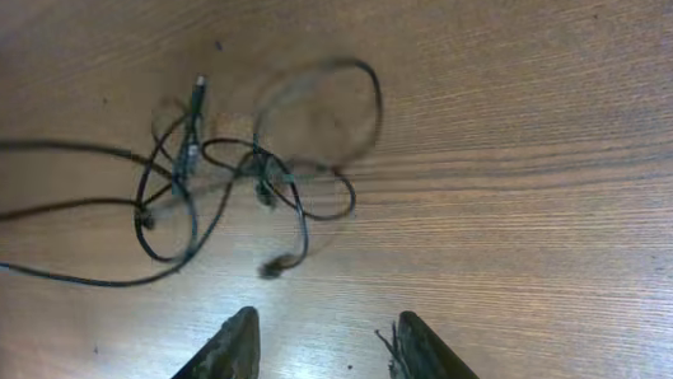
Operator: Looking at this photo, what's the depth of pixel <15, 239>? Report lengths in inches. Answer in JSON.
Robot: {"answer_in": 25.7}
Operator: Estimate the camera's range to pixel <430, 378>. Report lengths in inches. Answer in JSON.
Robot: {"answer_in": 2.6}
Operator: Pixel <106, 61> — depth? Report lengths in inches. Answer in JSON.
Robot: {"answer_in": 17.8}
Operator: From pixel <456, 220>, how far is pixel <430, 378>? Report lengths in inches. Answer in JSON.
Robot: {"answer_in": 9.6}
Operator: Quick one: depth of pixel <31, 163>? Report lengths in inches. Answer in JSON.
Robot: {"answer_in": 22.8}
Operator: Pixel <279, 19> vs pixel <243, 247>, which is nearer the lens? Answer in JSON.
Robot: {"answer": "pixel <279, 19>"}
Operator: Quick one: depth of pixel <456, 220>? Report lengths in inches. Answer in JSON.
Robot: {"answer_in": 11.8}
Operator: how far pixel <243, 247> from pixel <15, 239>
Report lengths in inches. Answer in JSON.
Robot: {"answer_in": 19.3}
